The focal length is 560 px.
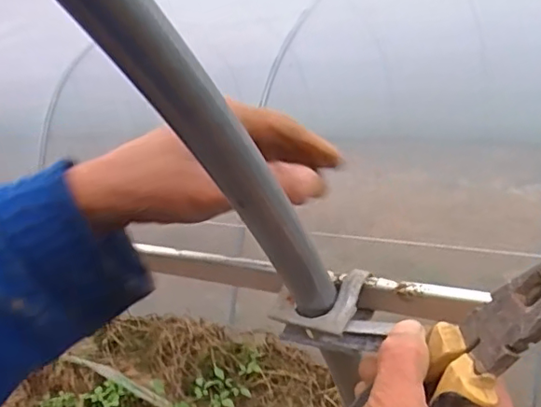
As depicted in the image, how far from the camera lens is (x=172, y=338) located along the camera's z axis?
7.616 ft

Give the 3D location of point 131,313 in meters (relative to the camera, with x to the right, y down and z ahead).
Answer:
(-0.647, 0.508, 2.596)

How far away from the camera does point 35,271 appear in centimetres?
30.4

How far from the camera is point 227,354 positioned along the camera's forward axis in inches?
85.16

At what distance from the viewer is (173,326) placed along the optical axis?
2.39m

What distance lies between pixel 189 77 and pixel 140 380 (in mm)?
2206

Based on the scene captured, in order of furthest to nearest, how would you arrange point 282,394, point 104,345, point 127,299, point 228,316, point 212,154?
point 228,316, point 104,345, point 282,394, point 127,299, point 212,154

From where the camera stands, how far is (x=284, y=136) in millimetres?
341

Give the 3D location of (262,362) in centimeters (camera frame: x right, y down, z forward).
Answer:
(-3.1, 62.4, 219.5)

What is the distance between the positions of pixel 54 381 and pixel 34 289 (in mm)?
2265

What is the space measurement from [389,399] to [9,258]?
8.24 inches

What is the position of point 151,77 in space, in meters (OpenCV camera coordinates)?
(-0.044, -0.047, 0.207)

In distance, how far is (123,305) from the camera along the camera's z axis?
0.36 meters

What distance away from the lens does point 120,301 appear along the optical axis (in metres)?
0.35

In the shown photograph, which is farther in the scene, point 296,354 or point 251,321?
point 251,321

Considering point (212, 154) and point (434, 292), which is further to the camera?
point (434, 292)

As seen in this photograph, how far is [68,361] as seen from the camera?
7.525 feet

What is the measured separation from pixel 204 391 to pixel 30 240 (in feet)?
6.24

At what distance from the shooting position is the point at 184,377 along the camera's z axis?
2.16m

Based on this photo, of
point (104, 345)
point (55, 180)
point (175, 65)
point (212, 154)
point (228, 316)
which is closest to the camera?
point (175, 65)

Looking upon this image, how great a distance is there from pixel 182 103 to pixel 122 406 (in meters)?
2.11

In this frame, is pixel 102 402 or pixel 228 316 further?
pixel 228 316

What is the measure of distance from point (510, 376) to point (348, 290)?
1565mm
